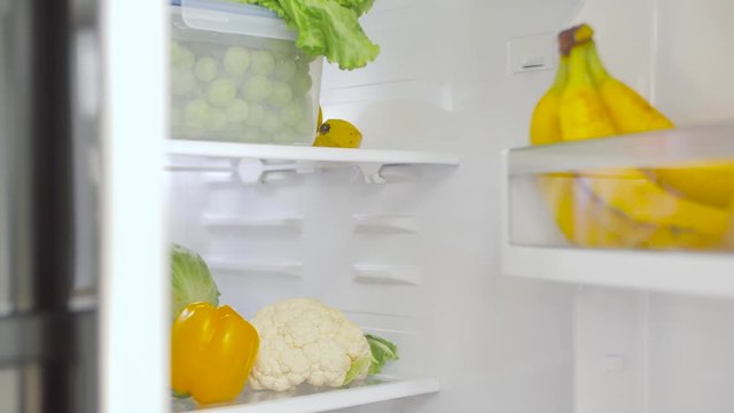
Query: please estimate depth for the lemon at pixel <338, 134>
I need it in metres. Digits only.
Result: 1.57
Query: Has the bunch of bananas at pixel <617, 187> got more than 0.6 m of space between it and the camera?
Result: Yes
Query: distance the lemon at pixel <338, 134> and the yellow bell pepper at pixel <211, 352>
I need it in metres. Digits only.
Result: 0.32
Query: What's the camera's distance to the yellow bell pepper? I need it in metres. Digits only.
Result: 1.36
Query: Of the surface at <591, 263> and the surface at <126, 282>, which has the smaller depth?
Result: surface at <126, 282>
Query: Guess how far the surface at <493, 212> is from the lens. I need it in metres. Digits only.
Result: 1.48
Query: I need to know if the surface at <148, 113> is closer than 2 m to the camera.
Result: Yes
